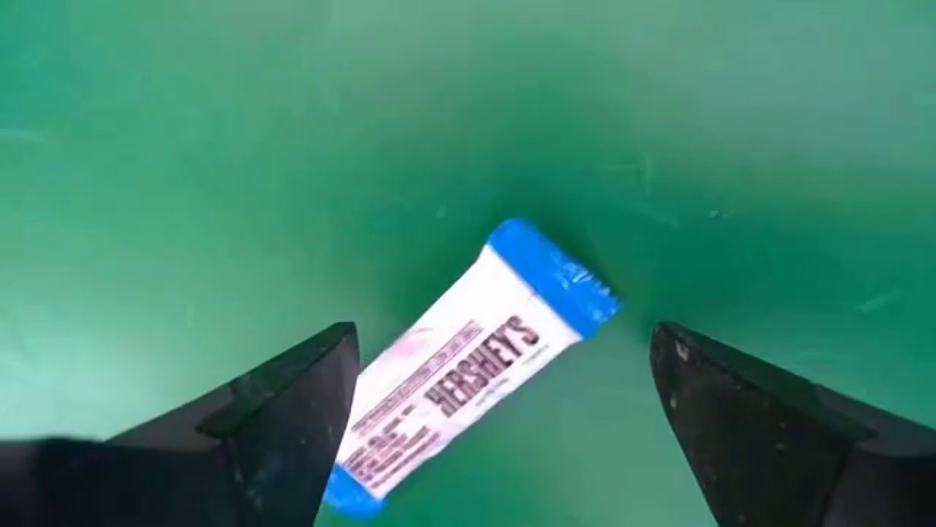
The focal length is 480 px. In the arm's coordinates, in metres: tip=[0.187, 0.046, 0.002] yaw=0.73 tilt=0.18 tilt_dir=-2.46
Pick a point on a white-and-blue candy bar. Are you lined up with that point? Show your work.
White-and-blue candy bar: at (461, 365)
Going straight down, the gripper lands at: (511, 341)
Offset right in the image ~ -0.011 m
Offset up in the image ~ -0.005 m
Image right, in the arm's axes = (cos(yaw), sin(yaw)) = (cos(0.73), sin(0.73)) = (0.745, 0.667)
Image up, in the arm's axes = (-sin(yaw), cos(yaw)) = (-0.667, 0.745)
Move = offset right * image right + offset up * image up = -0.011 * (0.745, 0.667) + (-0.005) * (-0.667, 0.745) = (-0.005, -0.011) m
New position = tip + move = (0.187, 0.046) + (-0.005, -0.011) = (0.182, 0.035) m
Distance to move = sqrt((-0.005)**2 + (-0.011)**2) = 0.012 m
Lined up (within 0.02 m)? 0.012 < 0.02, so yes
